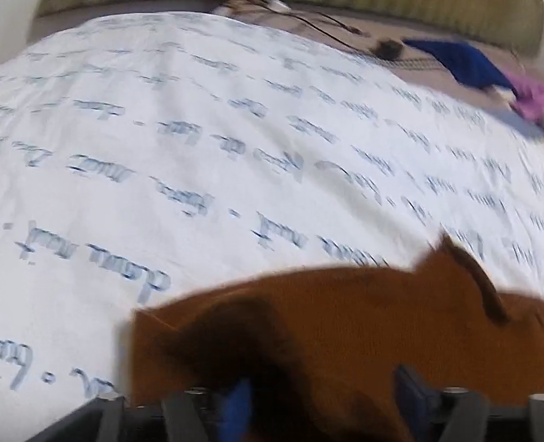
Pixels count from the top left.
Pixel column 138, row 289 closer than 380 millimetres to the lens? yes
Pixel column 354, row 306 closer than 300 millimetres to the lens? yes
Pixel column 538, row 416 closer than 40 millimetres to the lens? no
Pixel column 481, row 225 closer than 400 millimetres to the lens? yes
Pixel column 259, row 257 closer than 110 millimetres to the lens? no
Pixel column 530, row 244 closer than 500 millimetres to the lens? yes
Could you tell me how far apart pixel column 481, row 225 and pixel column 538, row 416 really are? approximately 286 millimetres
